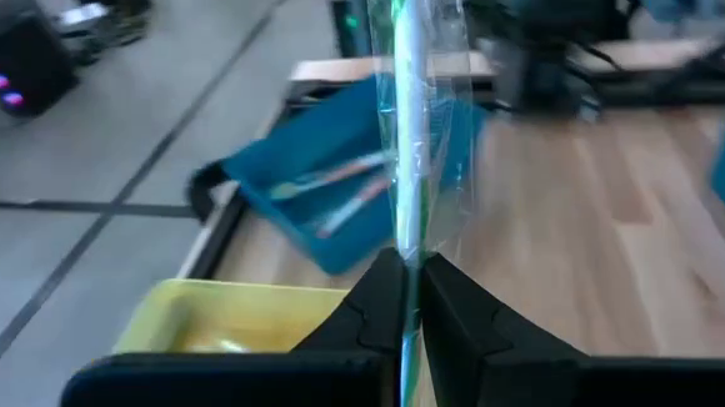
What is the depth value of pixel 81,361 in feet? Digits only.
Answer:
4.5
Need to know the nearer one: pixel 611,209 or pixel 286,74.
Answer:
pixel 611,209
Depth of the green toothbrush @ 409,129 from the viewer in feet? Digits only.
Answer:
0.3
How much depth separates pixel 159,204 from pixel 196,38 in feet? Digits only.
Answer:
4.7
